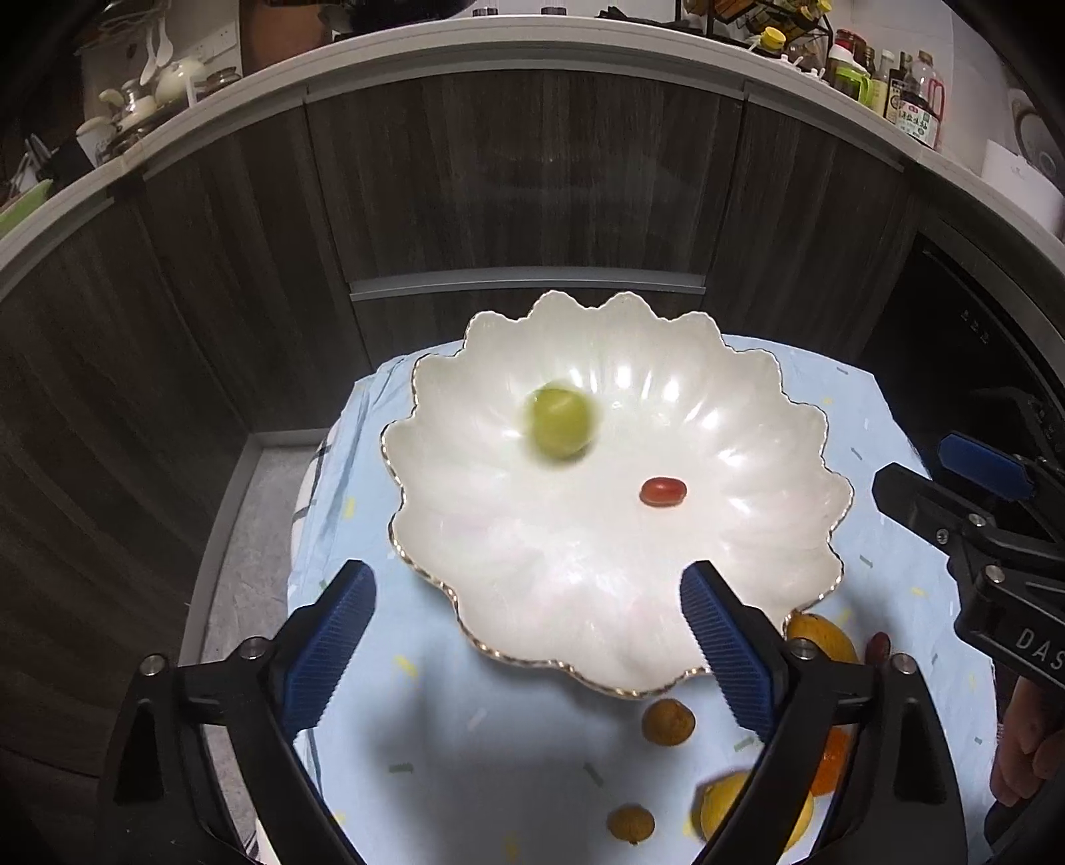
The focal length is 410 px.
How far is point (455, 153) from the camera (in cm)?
42.2
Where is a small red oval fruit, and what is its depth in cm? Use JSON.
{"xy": [663, 492], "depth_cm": 25.2}
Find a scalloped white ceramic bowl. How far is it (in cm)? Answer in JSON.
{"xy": [786, 426], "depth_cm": 25.0}
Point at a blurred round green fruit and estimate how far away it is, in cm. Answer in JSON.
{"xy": [560, 422], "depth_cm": 25.5}
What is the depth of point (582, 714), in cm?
18.6
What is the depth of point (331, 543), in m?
0.24
